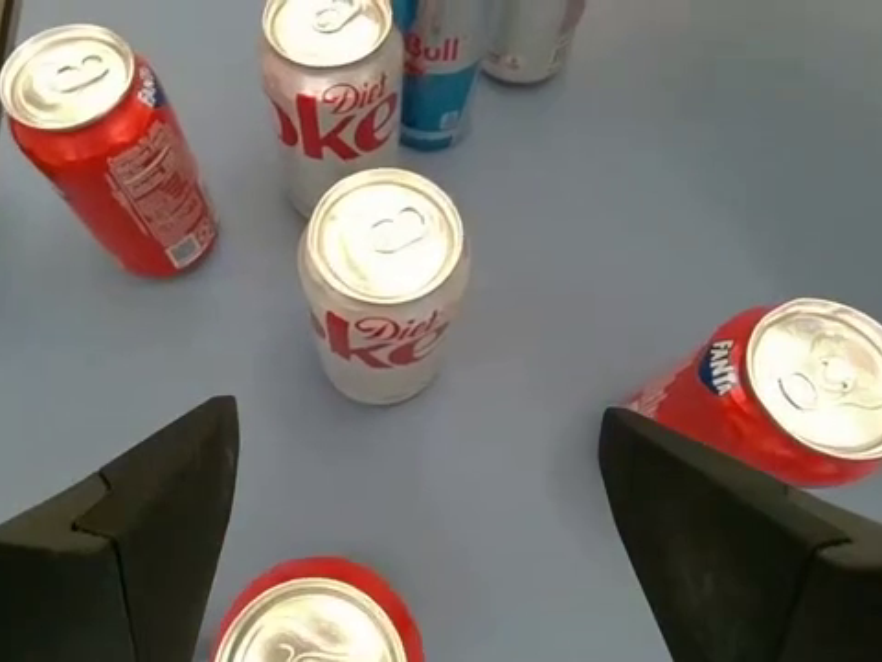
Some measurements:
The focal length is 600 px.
[request] Suppose a caption reads 'the red can located at <92, 118> appears on the right side of the silver can located at <383, 245>'. Is the caption in error? Format: JSON
[reply] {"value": "yes"}
[request] If the image is covered over from the bottom upward, is the silver can located at <383, 245> hidden before the blue can located at <443, 57>? Format: JSON
[reply] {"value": "yes"}
[request] Working up from the photo's lower edge, would the red can located at <92, 118> be met sooner than the silver can located at <383, 245>? Format: JSON
[reply] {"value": "no"}
[request] In the camera's view, which way, left or right, should the red can located at <92, 118> be pushed to move it toward the gripper? Format: JSON
[reply] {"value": "right"}
